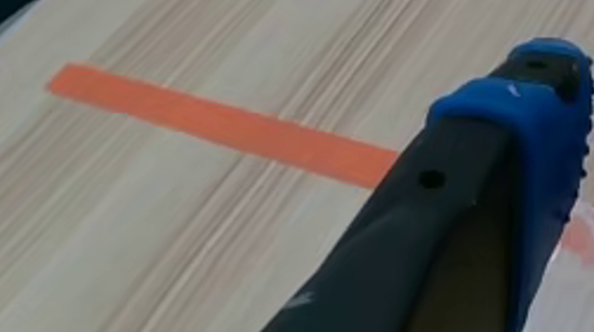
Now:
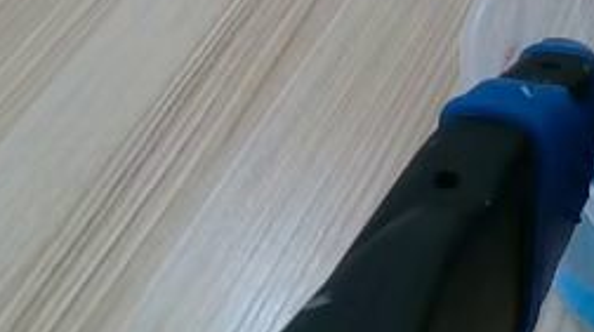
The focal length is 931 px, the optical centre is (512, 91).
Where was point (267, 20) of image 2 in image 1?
out of view
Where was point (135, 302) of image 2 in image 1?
[403, 64]
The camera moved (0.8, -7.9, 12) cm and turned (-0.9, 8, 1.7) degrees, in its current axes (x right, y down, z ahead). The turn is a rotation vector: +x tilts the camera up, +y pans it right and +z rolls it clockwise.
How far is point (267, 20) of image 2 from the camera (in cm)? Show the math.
Same point in image 1: out of view, so can't triangulate
Depth ≈ 35.9 cm
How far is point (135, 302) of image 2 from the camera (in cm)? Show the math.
Same point in image 1: (403, 64)
Lens distortion: small
Without the rotation = (403, 64) rotated by (0.9, -8, -1.7) degrees = (267, 54)
Parallax in y = 54 - 302 = -248 px
Pixels from centre = 54 - 91 = -37 px
Depth = (focal length × move down - pixels from centre × move ahead) / parallax = (931 × (-7.9) - (-37) × 12) / (-248) = (-7354.9 - (-444)) / (-248) = -6910.9 / (-248) = 27.9 cm
